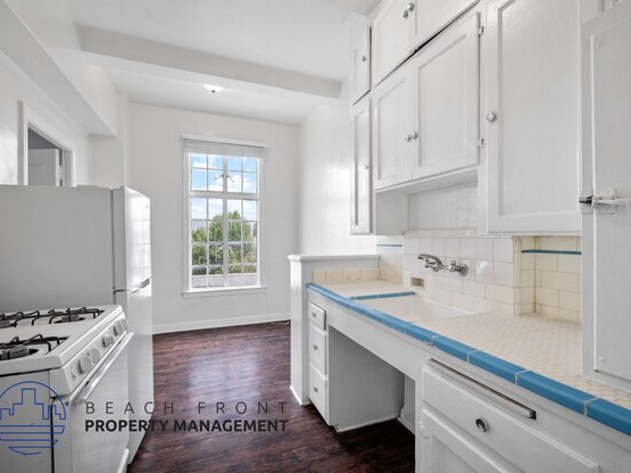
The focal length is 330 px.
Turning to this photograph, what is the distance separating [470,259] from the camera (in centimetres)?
169

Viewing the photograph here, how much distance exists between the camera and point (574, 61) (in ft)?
3.05

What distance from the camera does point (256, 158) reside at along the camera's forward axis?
4.68 meters

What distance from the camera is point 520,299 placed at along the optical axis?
4.66ft

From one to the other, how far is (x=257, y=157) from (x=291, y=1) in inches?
97.4

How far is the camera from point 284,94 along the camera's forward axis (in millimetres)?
3300

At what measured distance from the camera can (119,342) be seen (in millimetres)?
1614

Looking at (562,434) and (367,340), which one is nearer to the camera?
(562,434)

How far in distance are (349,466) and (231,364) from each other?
1709 millimetres

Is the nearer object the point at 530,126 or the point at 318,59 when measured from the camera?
the point at 530,126

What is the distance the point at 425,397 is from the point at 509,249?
0.77 m

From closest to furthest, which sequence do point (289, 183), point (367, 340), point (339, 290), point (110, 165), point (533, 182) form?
point (533, 182) < point (367, 340) < point (339, 290) < point (110, 165) < point (289, 183)

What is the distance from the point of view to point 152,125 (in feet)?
13.6

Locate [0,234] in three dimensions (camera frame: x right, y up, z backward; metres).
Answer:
(-1.49, 0.01, -1.69)

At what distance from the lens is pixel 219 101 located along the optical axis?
397 cm

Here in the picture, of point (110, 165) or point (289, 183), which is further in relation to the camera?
point (289, 183)

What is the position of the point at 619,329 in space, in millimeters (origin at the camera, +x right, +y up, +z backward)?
(648, -197, -669)

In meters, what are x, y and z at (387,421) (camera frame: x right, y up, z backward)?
(0.48, -1.23, -2.19)

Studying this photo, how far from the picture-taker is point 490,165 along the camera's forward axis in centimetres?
121

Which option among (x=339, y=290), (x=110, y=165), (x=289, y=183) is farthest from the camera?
(x=289, y=183)

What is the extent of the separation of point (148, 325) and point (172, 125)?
2.83 meters

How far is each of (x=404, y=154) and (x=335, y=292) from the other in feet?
2.93

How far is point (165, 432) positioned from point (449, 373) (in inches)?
75.7
